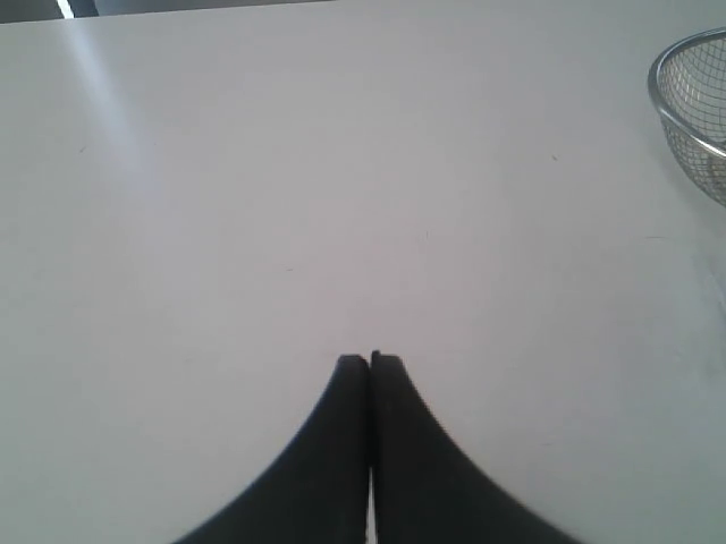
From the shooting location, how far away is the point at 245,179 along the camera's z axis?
0.41 meters

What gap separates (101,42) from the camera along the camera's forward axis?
631 mm

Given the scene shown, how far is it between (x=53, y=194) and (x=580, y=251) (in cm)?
36.1

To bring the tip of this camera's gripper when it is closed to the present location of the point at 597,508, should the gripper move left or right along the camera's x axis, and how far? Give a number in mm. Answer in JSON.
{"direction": "right", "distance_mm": 90}

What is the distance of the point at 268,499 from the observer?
0.224 ft

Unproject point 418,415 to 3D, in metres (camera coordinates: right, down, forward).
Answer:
(0.009, 0.027, 0.091)

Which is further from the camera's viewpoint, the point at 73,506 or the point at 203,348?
the point at 203,348

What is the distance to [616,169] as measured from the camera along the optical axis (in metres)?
0.39

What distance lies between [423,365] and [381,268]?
7.2 cm

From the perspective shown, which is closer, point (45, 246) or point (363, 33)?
point (45, 246)

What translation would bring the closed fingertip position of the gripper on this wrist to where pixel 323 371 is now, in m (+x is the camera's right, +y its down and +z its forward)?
(-0.020, 0.029, 0.156)

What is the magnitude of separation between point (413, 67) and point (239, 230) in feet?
0.88

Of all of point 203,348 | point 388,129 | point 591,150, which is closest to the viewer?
point 203,348

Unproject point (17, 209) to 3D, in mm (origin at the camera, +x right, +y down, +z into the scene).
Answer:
(-241, -27, 396)

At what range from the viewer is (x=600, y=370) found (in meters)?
0.27

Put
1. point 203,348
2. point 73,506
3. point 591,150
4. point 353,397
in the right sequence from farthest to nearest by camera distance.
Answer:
point 591,150, point 203,348, point 73,506, point 353,397

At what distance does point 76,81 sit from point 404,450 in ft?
1.93

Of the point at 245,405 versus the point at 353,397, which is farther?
the point at 245,405

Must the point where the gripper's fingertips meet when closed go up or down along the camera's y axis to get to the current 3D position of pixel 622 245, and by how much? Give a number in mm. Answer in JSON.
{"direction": "up", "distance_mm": 33}

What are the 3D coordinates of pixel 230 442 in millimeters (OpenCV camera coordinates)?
(-58, 87, 250)

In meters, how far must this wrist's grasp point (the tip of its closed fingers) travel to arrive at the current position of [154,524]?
0.16

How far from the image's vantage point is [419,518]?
64 millimetres

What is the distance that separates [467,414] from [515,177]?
7.56 inches

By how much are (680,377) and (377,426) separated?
8.86 inches

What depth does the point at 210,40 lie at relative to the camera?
0.62 meters

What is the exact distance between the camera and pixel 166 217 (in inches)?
14.89

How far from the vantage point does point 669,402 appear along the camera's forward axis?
25.2 centimetres
